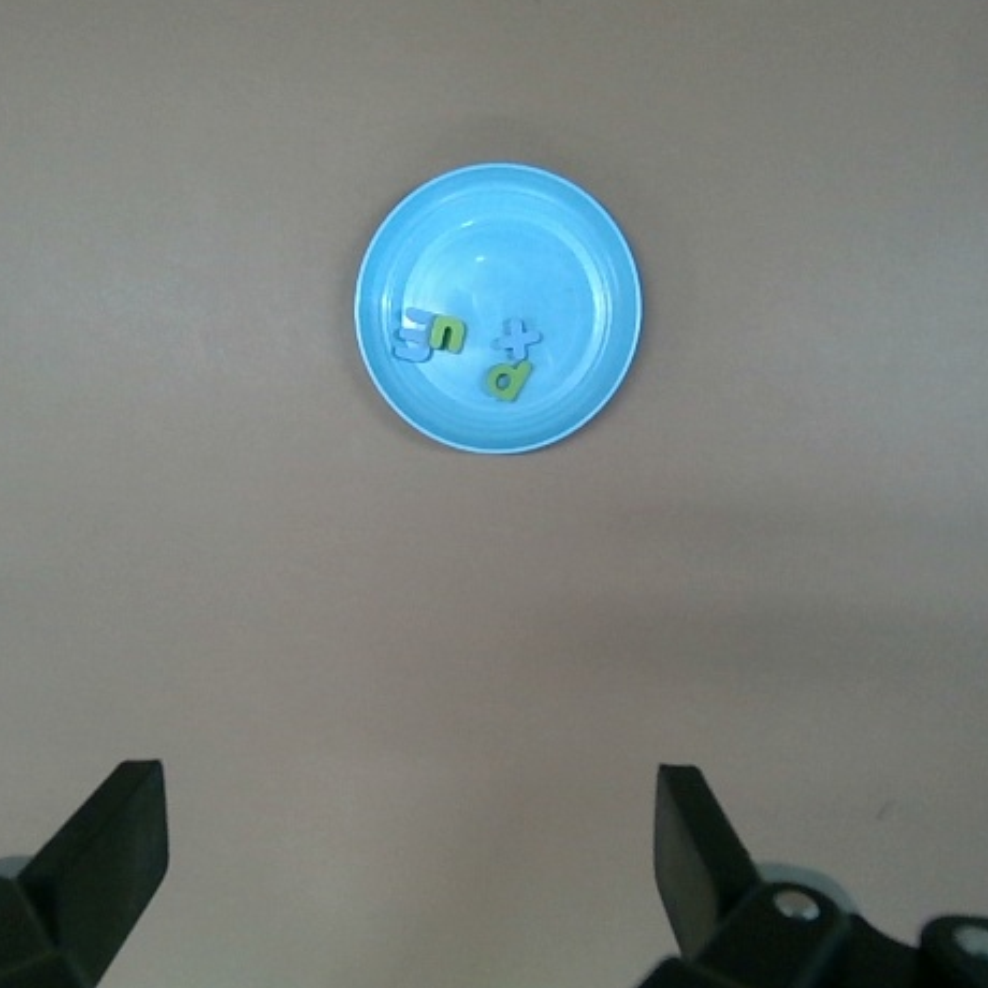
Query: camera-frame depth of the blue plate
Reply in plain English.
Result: The range from the camera to the blue plate is 59 centimetres.
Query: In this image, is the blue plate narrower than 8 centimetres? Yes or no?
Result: no
